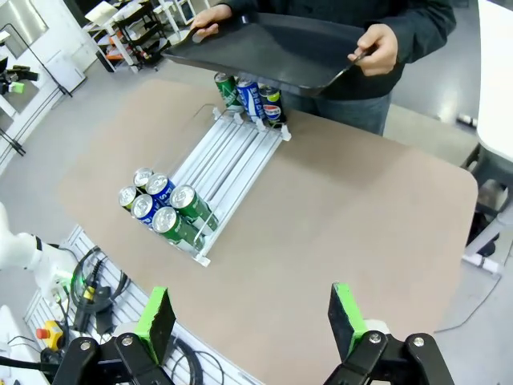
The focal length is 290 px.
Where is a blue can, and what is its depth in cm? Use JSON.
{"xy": [159, 186], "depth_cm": 55.5}
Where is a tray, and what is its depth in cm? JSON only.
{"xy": [292, 54], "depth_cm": 48.7}
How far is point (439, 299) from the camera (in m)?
0.447
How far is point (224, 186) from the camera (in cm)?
68.6
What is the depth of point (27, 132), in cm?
313.5
